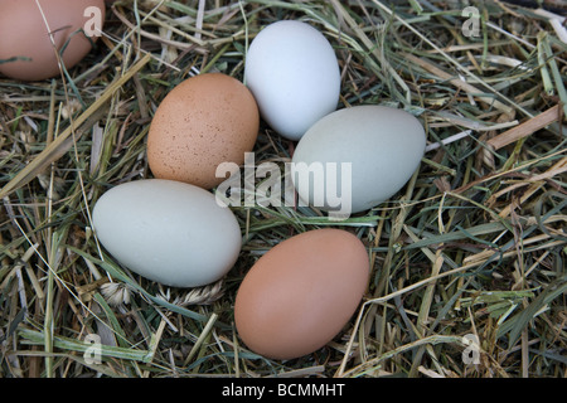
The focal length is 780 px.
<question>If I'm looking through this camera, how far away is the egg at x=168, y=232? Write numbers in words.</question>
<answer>Two hundred ninety-five millimetres</answer>
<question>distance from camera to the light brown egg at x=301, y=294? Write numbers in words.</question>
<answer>Two hundred eighty-seven millimetres</answer>
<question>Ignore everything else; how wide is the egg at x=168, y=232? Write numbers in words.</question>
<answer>Thirty-nine millimetres</answer>
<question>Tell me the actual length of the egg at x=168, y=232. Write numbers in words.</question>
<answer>Fifty-eight millimetres</answer>
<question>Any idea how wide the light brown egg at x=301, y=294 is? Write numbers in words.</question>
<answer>Forty millimetres</answer>
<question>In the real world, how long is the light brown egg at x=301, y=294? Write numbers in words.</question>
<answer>Fifty-seven millimetres</answer>
